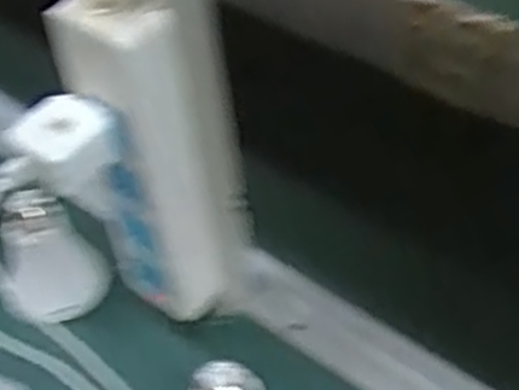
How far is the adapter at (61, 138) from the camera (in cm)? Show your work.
Edges: (41, 180), (115, 115)
Actual span ~ 5.1 cm
Apparent span = sqrt((115 - 41)**2 + (180 - 115)**2) = 98 px
Focal length ~ 940 px
Depth = focal length * actual span / apparent span = 940 * 5.1 / 98 = 48.9 cm
